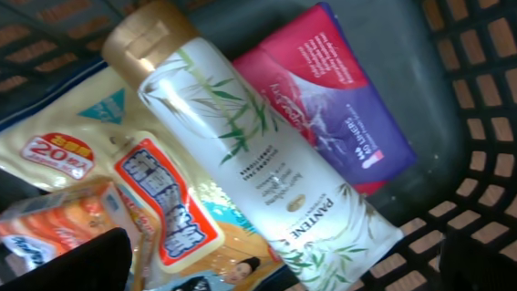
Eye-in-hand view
In a horizontally flipped copy of this photo, which side of the gold cap at <149, 42> would the pink-and-purple soft packet at <339, 104> be on: right or left?
Left
One person says the pink-and-purple soft packet at <339, 104> is left of the gold cap at <149, 42> in the camera view; another says right. Which word did the correct person use: left or right?
Right
In image coordinates where y increases downward, which object has the bigger y value: the gold cap at <149, 42> or the pink-and-purple soft packet at <339, 104>?
The pink-and-purple soft packet
Would tapping the yellow printed foil bag at <98, 132> from the left move it closer to the middle of the image?
Yes
